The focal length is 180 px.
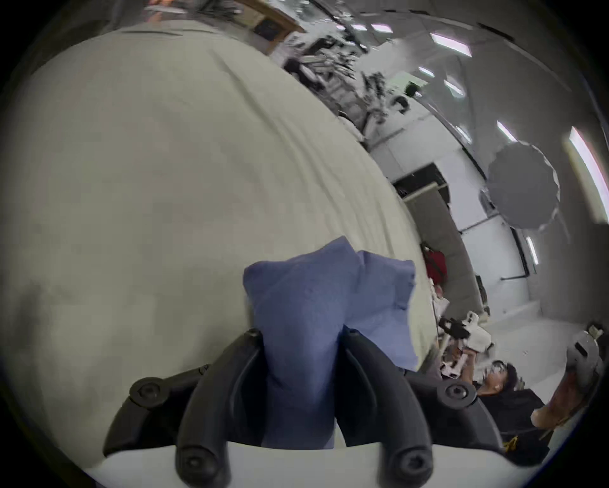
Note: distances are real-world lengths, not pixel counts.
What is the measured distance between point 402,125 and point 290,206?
154.85 inches

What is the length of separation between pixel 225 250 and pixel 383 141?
3908 millimetres

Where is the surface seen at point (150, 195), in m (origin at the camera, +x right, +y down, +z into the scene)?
(-0.108, -0.034, 0.093)

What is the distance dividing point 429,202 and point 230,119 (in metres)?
1.637

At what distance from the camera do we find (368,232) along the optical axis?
367 millimetres

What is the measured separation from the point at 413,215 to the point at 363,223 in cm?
133.9

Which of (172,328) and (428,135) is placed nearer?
(172,328)

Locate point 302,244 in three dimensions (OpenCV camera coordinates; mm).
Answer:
(-3, 0, 194)

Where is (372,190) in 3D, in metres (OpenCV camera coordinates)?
(0.237, -0.190, 0.585)

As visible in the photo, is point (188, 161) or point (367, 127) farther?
point (367, 127)

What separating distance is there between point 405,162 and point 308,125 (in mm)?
3061

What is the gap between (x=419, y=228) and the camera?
1.316 metres

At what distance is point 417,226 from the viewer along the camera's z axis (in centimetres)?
133.8

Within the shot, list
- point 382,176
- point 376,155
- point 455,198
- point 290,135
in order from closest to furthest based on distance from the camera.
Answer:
point 290,135 < point 382,176 < point 376,155 < point 455,198

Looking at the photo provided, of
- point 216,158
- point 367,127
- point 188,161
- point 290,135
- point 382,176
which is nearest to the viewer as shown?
point 188,161

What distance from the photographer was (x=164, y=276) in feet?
0.282

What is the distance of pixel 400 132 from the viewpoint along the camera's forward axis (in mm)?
2744

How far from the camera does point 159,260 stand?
0.284 feet

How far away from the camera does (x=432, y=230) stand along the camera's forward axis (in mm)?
1228

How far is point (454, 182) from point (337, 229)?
7.652 m

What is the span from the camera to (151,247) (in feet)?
0.280

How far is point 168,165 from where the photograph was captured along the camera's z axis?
0.110 m

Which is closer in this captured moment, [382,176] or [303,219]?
[303,219]
